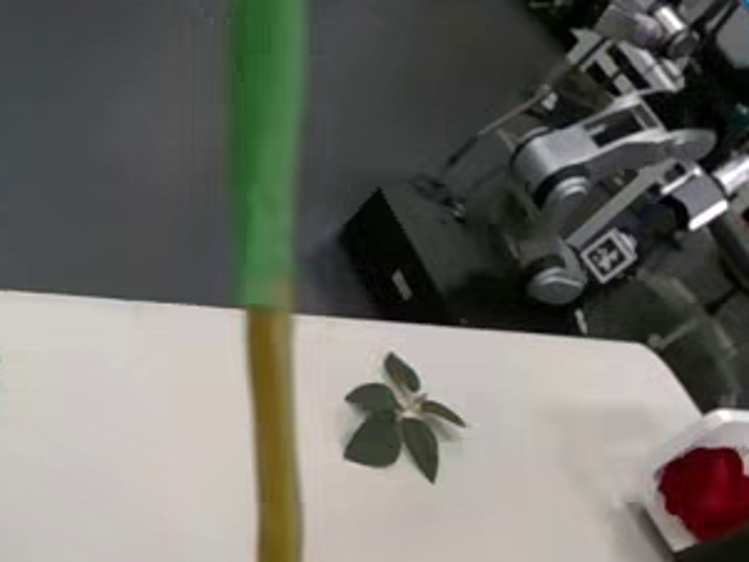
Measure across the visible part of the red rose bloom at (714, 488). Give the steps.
Physical size ≈ 8.0 cm
Edges: (682, 521), (743, 460)
Apparent size = √((743 − 682)² + (521 − 460)²) = 86 px
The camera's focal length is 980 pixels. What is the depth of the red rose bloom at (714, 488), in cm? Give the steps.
Distance = focal length × physical size / apparent size = 980 × 8.0 / 86 = 91.2 cm
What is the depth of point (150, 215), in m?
2.27
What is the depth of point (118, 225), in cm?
216.9
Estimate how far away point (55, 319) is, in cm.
59.8
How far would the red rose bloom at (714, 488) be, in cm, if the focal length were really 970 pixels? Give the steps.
Distance = focal length × physical size / apparent size = 970 × 8.0 / 86 = 90.2 cm
